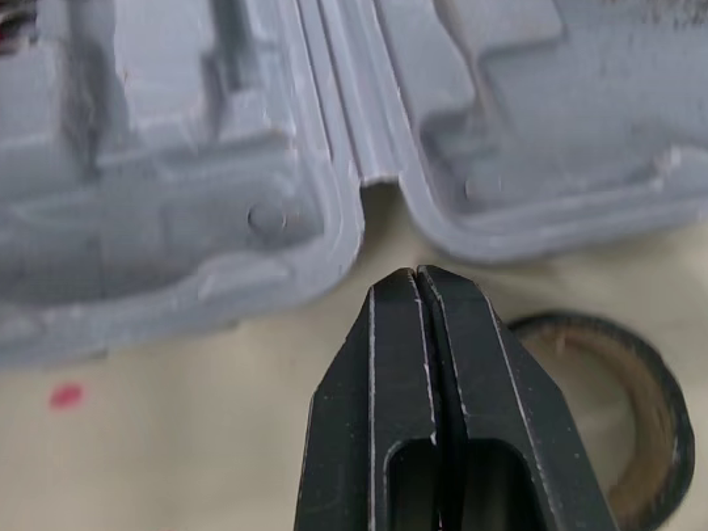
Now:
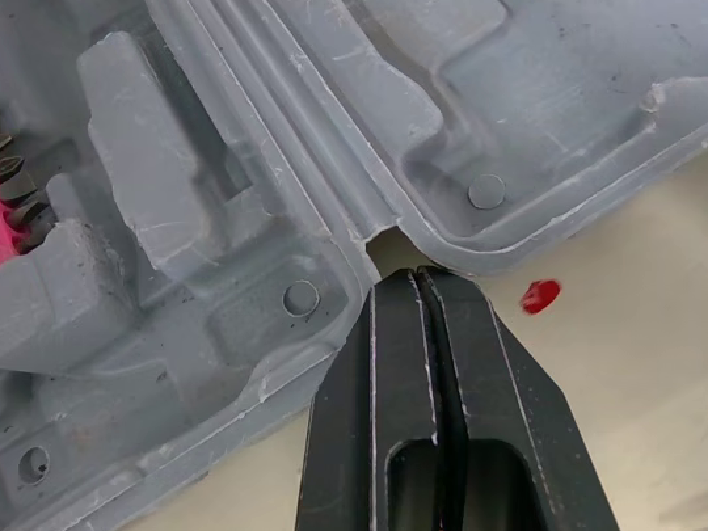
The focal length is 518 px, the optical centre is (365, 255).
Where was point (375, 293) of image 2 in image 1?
on the gripper
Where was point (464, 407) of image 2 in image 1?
on the gripper
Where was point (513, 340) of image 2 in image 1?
on the gripper
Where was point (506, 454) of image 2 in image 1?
on the gripper
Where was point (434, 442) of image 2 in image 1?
on the gripper
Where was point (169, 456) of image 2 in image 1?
moved
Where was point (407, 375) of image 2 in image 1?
on the gripper
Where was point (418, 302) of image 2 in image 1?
on the gripper
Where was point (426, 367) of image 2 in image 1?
on the gripper
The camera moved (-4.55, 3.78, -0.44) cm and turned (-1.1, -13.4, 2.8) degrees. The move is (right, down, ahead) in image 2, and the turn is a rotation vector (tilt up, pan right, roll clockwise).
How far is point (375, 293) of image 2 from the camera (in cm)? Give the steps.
Match in image 1: it moves with the camera, so can't triangulate
Depth ~ 8.7 cm
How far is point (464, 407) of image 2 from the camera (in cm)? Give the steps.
Match in image 1: it moves with the camera, so can't triangulate
Depth ~ 6.0 cm
